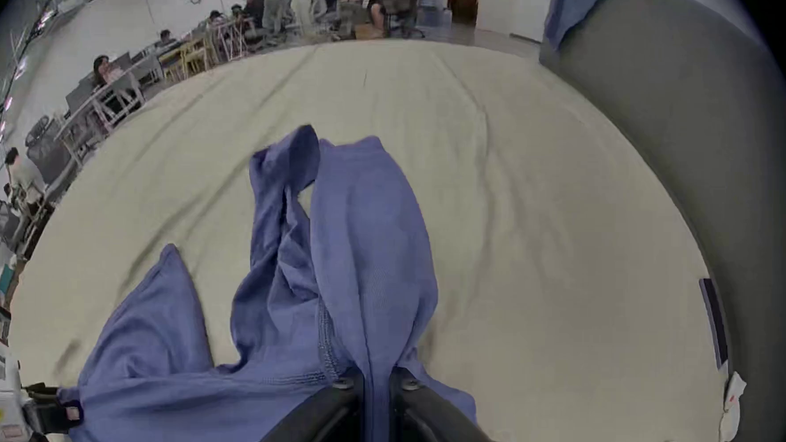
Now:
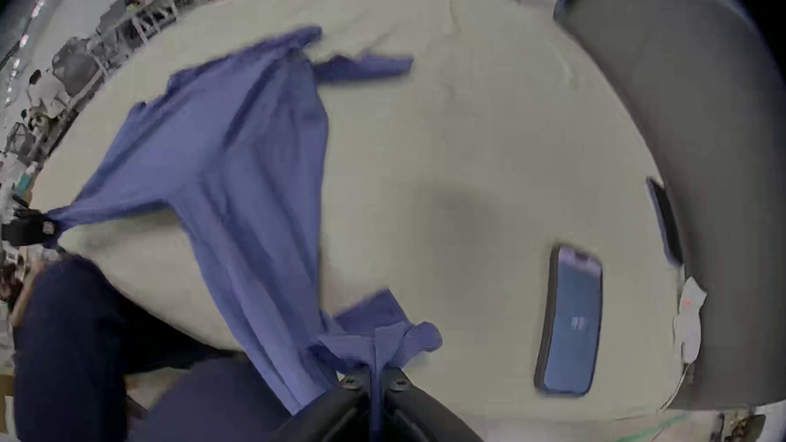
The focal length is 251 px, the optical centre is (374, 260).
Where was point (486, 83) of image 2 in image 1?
[566, 240]
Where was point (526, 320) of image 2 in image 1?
out of view
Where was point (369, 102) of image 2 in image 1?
[441, 349]
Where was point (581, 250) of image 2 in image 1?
out of view
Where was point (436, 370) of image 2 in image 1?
out of view
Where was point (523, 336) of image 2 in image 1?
out of view
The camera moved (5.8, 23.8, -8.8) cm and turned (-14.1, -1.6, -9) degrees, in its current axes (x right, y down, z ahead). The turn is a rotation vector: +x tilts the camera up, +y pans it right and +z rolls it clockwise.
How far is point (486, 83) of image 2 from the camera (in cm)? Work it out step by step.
Match in image 1: (566, 240)
Lens distortion: too large to triangulate
Estimated depth ≈ 31.3 cm
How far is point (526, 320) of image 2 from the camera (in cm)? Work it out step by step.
Match in image 1: out of view, so can't triangulate
Estimated depth ≈ 19.7 cm
